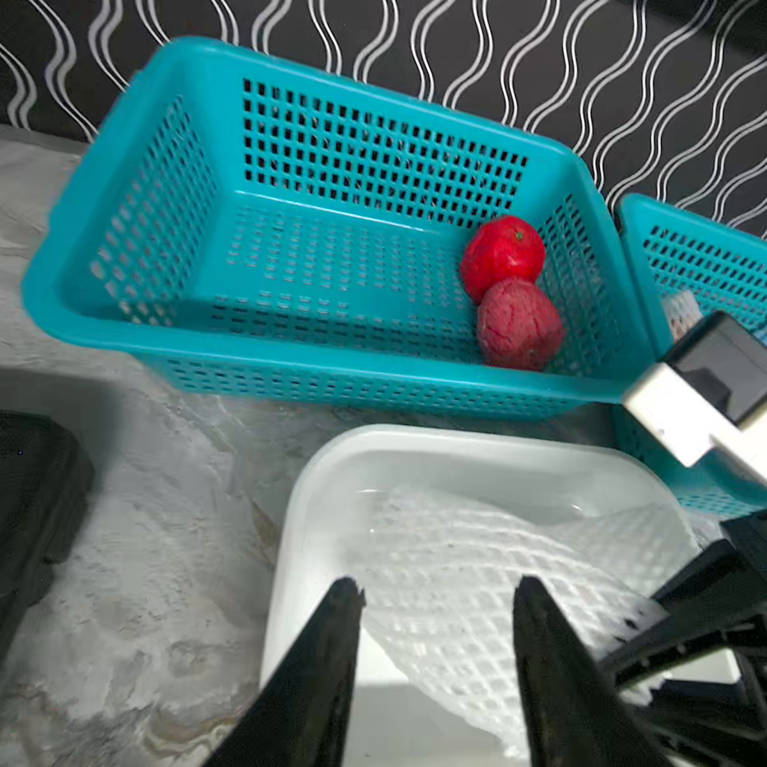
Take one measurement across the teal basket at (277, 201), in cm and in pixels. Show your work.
Physical size ~ 34.7 cm
Opposite edges: (73, 177), (651, 349)
Size in the image = sqrt((651 - 73)**2 + (349 - 177)**2) = 603 px
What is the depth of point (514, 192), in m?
0.417
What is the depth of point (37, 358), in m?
0.269
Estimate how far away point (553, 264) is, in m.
0.394
